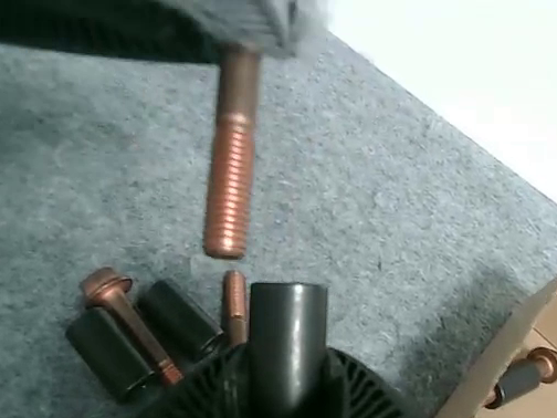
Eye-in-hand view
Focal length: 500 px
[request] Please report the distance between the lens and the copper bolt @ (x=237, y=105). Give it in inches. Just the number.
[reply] 4.0
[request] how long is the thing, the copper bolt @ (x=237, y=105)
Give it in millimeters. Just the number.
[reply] 44
